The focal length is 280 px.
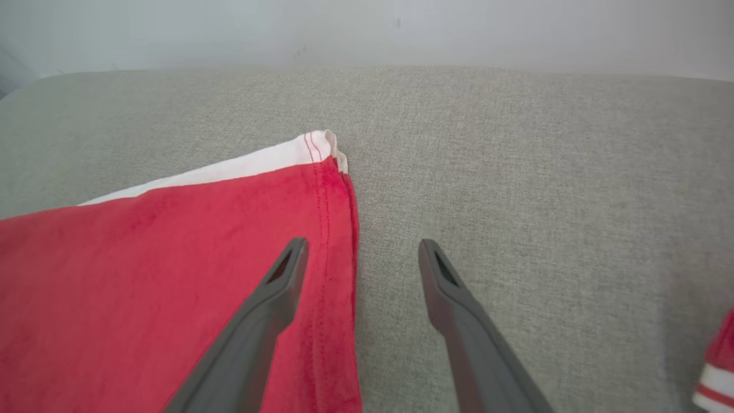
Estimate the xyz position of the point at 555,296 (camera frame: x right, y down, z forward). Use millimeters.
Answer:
(93, 46, 138)

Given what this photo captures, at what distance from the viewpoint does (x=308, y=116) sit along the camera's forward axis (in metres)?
0.228

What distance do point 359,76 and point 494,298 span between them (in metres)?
0.209

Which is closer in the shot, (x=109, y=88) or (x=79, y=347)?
(x=79, y=347)

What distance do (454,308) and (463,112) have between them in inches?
6.87

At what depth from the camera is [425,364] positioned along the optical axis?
0.131 meters

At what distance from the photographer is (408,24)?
0.436 metres

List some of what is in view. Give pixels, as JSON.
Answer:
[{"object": "striped cloth", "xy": [714, 366]}]

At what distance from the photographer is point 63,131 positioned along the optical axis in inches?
10.76

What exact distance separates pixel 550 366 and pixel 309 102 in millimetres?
235

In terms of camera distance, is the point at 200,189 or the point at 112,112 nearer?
the point at 200,189

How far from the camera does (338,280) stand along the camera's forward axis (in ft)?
0.473

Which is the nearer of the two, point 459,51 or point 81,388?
point 81,388

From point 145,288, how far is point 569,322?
0.217 m

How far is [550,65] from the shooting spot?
0.419 m

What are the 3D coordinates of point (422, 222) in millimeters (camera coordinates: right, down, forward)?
(33, 11, 165)

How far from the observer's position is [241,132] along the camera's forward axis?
226 millimetres

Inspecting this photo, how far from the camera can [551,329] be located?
13.1cm
